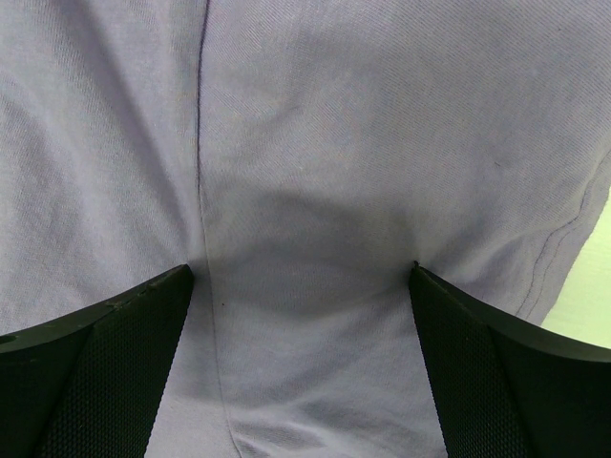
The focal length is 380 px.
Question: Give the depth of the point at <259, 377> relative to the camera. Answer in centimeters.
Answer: approximately 15.7 cm

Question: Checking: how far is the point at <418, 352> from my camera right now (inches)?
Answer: approximately 6.0 in

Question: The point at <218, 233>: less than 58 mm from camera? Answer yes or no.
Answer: no

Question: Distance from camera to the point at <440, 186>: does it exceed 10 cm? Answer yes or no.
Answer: yes

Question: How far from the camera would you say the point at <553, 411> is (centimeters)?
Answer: approximately 6.1 cm

